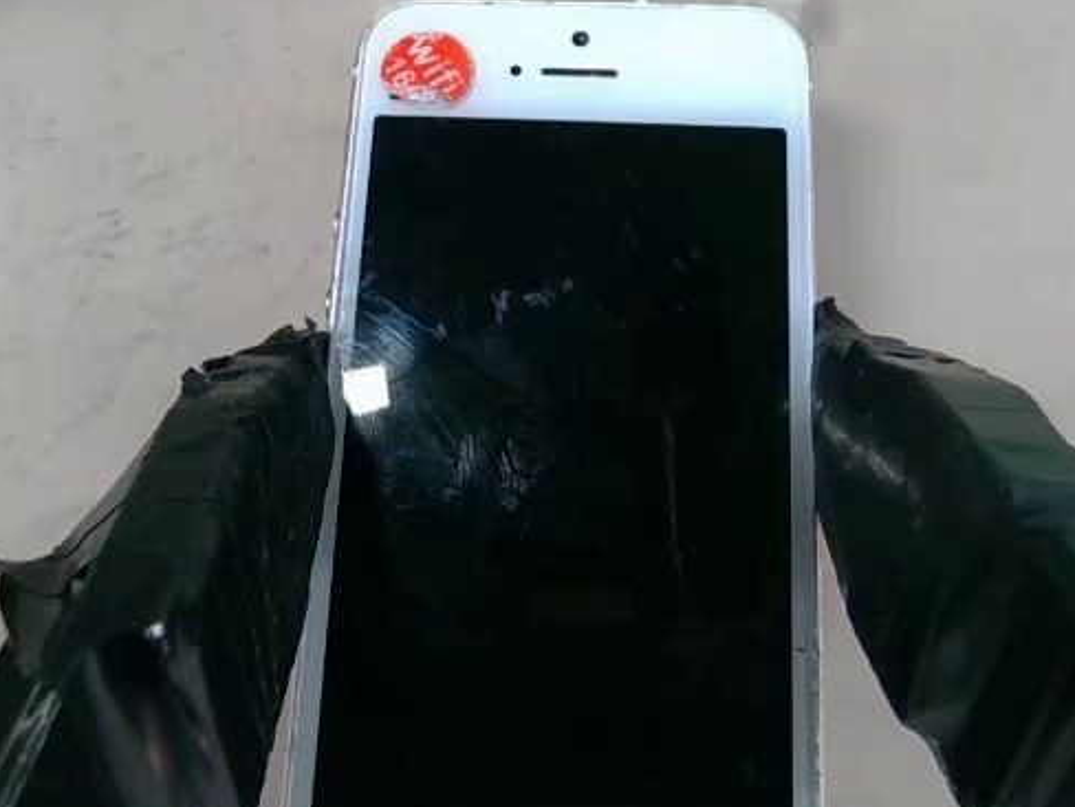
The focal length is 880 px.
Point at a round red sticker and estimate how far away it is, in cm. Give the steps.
Pixel: (430, 65)
Edges: (379, 68), (474, 68)
Apparent span = 474 - 379 = 95 px
True span ~ 1.1 cm
Distance = focal length * true span / apparent span = 880 * 1.1 / 95 = 10.2 cm
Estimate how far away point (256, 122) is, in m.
0.121
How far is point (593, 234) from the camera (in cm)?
10.0
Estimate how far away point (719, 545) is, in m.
0.093
